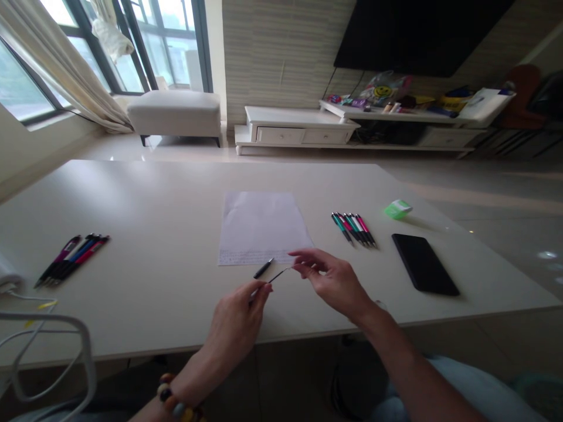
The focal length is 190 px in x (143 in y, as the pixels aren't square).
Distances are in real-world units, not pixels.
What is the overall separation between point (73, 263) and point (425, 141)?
255.4cm

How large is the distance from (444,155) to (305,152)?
1601 mm

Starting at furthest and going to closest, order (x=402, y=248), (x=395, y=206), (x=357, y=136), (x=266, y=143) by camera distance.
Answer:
1. (x=357, y=136)
2. (x=266, y=143)
3. (x=395, y=206)
4. (x=402, y=248)

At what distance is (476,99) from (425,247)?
213.3 cm

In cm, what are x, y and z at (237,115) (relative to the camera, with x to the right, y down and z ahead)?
(-42.3, -121.4, 169.8)

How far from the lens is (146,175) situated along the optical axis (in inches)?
60.21

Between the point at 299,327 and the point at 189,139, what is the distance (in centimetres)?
183.2

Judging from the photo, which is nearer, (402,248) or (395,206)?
(402,248)

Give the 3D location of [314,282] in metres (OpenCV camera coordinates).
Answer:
(0.044, 0.133, 0.273)

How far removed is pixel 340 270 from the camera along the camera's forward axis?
26.2 centimetres

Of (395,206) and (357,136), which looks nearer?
(395,206)

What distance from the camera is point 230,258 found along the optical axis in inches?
14.96

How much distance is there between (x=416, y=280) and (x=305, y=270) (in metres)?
0.268

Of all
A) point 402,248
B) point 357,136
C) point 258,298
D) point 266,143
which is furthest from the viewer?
point 357,136

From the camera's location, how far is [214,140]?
1.559m

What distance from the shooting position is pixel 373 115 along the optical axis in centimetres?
158.1

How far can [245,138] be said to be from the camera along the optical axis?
152.2 cm

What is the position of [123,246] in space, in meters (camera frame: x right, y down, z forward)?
(-1.134, 0.340, 1.202)

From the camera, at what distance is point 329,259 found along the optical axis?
10.65 inches

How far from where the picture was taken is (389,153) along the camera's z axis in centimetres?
186.8

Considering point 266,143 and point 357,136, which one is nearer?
point 266,143

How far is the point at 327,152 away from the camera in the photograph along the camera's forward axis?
5.847 feet

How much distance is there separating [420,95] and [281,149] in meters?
1.326
